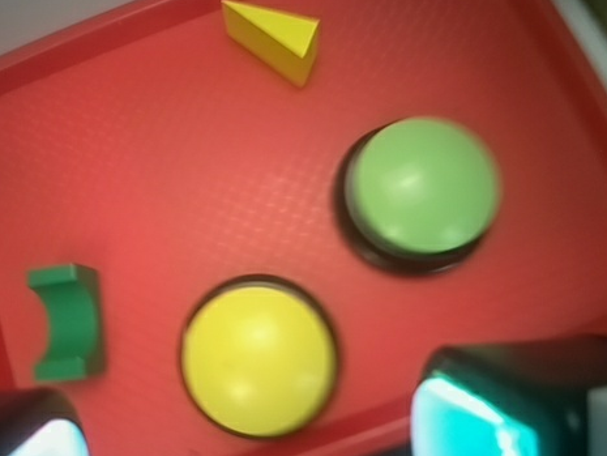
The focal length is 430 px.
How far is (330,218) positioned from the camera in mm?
262

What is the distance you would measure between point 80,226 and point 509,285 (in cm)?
26.1

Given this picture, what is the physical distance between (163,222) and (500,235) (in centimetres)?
20.1

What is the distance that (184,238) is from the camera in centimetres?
25.7

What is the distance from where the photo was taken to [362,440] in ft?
0.73

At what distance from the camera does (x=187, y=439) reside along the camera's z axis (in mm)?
231

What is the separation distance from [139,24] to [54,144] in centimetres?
9.8

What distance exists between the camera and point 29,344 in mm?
238

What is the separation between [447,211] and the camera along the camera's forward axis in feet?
0.75

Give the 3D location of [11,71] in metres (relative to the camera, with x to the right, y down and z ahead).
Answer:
(-0.196, -0.108, 0.269)

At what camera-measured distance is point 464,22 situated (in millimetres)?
295

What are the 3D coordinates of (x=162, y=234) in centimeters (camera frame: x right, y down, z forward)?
(-8.6, 0.3, 25.8)

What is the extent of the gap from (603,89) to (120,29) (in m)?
0.31

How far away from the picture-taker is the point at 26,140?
0.887ft

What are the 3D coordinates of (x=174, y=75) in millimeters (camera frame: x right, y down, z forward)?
(-85, -102, 282)

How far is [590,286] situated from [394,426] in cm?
14.2

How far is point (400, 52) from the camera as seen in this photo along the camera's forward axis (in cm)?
28.9

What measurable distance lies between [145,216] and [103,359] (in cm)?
9.0
